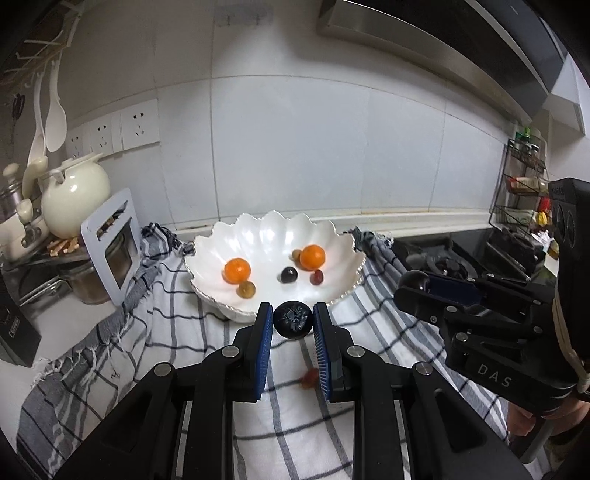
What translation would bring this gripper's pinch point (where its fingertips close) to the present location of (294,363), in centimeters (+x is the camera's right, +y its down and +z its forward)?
(0.3, 10.7, 12.9)

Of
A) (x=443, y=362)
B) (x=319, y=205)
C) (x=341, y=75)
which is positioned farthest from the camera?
(x=319, y=205)

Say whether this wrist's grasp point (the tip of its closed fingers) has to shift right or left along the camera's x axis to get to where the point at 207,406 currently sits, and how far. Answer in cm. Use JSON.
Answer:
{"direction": "left", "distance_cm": 2.5}

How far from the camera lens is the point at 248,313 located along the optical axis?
0.253 metres

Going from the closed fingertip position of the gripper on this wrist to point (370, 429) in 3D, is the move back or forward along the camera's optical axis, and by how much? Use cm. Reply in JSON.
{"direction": "back", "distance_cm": 8.7}

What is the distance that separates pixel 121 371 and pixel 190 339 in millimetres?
120

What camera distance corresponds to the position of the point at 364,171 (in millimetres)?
492

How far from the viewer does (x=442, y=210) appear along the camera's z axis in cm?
61.5

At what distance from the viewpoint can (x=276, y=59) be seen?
319 mm

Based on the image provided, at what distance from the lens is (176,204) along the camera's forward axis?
0.432 meters

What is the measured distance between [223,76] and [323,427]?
0.556 m

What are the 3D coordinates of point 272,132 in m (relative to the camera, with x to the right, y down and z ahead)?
(-0.039, -0.232, 0.404)

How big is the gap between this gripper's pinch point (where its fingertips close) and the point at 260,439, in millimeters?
170

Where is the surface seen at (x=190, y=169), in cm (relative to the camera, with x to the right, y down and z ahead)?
(-20.4, -16.3, 40.2)

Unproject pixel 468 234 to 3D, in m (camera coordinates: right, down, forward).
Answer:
(0.583, -0.054, 0.580)

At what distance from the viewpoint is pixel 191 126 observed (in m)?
0.356

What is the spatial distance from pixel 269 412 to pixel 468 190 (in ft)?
2.797

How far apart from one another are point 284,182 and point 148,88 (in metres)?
0.360

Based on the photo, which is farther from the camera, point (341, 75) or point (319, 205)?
point (319, 205)

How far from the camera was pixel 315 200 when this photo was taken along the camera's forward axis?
0.506m

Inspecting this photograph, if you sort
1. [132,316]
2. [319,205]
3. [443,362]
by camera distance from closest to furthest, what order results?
1. [443,362]
2. [132,316]
3. [319,205]

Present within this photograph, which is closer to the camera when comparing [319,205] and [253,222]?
[253,222]

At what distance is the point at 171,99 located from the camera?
1.029 ft

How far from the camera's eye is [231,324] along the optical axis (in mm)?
311

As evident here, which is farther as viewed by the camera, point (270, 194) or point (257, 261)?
point (270, 194)

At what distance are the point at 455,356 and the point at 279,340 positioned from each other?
243 mm

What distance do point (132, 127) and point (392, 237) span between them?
0.638 m
